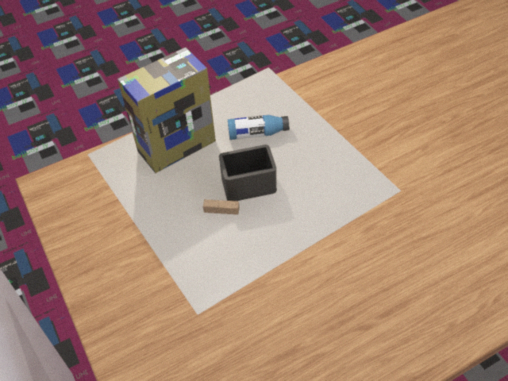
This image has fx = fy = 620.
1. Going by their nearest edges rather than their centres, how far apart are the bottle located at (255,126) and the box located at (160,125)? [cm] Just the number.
3
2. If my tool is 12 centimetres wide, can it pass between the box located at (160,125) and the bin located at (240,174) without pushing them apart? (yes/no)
no
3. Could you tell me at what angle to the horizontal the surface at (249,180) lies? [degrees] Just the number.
89
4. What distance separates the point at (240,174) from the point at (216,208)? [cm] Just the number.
10
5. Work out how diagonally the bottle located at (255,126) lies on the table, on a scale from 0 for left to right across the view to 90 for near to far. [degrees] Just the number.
7
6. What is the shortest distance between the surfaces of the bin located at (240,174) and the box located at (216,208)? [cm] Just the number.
1
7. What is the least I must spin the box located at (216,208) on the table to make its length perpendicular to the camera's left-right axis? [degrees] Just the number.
81
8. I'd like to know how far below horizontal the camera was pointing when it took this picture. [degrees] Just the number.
52
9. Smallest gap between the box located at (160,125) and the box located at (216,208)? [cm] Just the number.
13
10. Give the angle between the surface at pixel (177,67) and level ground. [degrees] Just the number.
0
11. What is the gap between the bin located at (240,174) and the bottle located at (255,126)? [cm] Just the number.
7
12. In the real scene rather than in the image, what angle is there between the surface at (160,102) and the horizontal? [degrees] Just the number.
90
